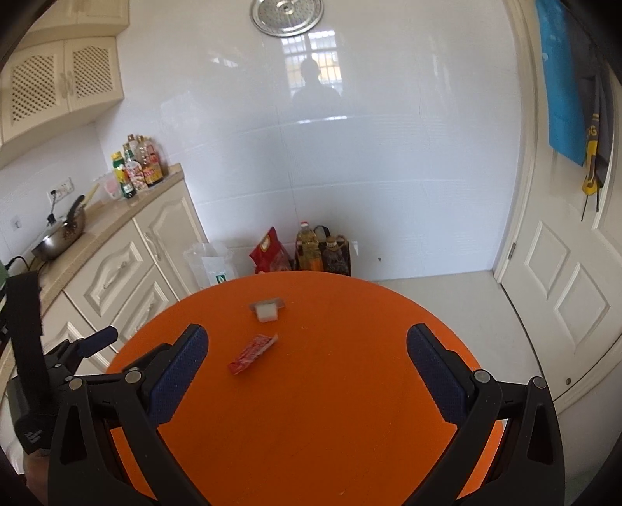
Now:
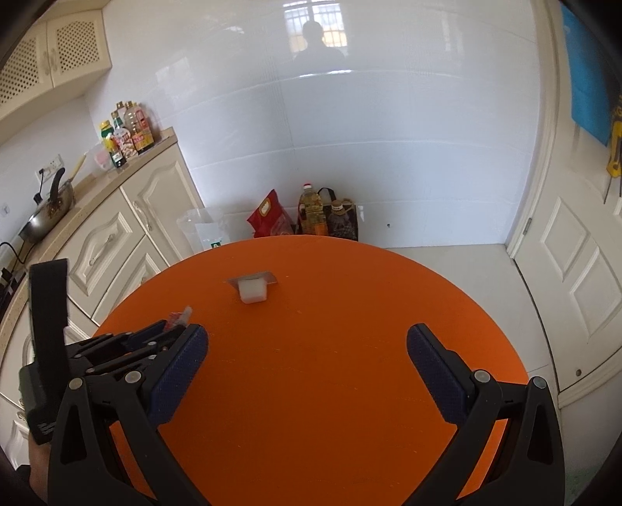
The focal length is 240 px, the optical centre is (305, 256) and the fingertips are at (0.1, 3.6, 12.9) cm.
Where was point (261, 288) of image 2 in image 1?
[272, 311]
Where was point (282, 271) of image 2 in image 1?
[287, 299]
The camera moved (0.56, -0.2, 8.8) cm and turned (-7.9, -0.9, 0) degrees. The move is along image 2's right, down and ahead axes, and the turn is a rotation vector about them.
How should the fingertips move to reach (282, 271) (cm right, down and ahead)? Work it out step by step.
In image 1: (287, 299)
Lens distortion: small
With the camera's turn undone = (287, 299) rotated by (7.9, 0.9, 0) degrees = (291, 265)
Shift in x = 291 - 282 = 9 px, too small to triangulate
Depth ≈ 28.3 cm
Right of the camera = (x - centre x) * depth / focal length = (282 - 305) * 28.3 / 240 = -2.7 cm
Down from the camera = (y - centre y) * depth / focal length = (271 - 256) * 28.3 / 240 = 1.8 cm
From the fingertips = (right, down, depth) - fingertips = (-2.7, 1.8, 28.3) - (0.1, 3.6, 12.9) = (-2.8, -1.8, 15.4) cm
Is that point where the fingertips would close? no
